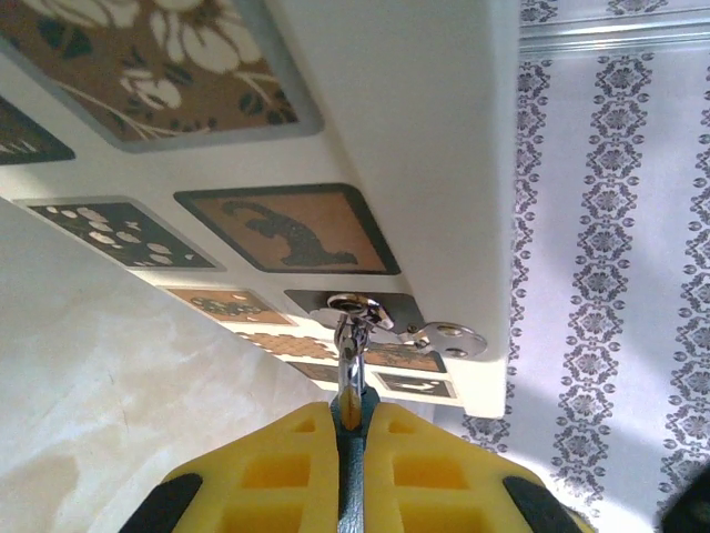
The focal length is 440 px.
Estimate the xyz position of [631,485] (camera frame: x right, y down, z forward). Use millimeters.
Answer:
(396, 300, 601)

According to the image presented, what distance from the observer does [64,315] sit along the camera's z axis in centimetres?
10.4

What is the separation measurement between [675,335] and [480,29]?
2.363 ft

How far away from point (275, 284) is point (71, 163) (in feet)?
0.133

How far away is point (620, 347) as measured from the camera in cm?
61.6

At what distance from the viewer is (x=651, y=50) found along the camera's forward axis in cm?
62.1

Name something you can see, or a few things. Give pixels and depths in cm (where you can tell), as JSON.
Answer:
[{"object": "flat key", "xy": [444, 339], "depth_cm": 9.5}, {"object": "ring", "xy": [355, 305]}]

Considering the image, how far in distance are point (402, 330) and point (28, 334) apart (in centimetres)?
8.3

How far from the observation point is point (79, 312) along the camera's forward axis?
10.8 centimetres

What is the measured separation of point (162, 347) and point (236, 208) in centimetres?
9.0

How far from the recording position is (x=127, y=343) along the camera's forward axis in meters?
0.122

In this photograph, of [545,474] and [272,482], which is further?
[545,474]

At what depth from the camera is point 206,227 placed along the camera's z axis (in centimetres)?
7.0

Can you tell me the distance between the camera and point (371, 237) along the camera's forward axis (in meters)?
0.061

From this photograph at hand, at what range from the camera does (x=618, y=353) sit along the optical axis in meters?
0.616

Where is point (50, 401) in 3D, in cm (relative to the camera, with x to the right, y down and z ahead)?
(-7.1, 3.1, 10.3)

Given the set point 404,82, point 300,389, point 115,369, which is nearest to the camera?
point 404,82

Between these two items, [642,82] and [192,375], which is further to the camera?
[642,82]
